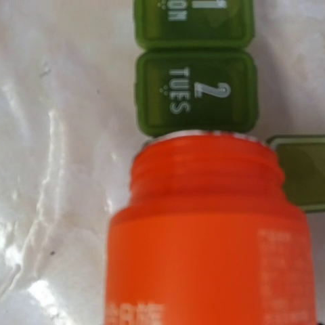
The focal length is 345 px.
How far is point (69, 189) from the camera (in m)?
0.133
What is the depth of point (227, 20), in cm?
11.2
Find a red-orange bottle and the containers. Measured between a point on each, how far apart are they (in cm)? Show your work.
Red-orange bottle: at (209, 230), depth ≈ 6.3 cm
Containers: at (196, 91), depth ≈ 11.3 cm
Difference in the image plane ≈ 3.6 cm
Depth difference = 11.3 − 6.3 = 5.0 cm
Distance = √(difference in the image plane² + depth difference²) = √(3.6² + 5.0²) = 6.2 cm
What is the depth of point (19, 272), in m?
0.132
